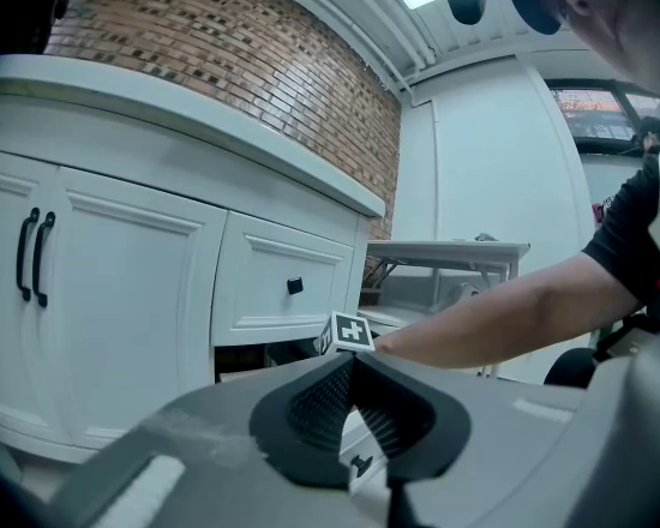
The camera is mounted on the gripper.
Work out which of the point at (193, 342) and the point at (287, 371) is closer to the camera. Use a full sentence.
Checking the point at (193, 342) against the point at (287, 371), the one with less depth is the point at (287, 371).
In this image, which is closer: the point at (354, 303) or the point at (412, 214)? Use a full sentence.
Of the point at (354, 303) and the point at (412, 214), the camera is closer to the point at (354, 303).
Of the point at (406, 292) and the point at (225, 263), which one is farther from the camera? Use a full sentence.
In this photo, of the point at (225, 263) and the point at (406, 292), the more distant one is the point at (406, 292).
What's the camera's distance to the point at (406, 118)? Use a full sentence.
Measured from the camera, the point at (406, 118) is 48.3 in away.
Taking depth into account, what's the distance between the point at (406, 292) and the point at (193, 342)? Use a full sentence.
The point at (406, 292) and the point at (193, 342) sit about 42.3 in from each other.
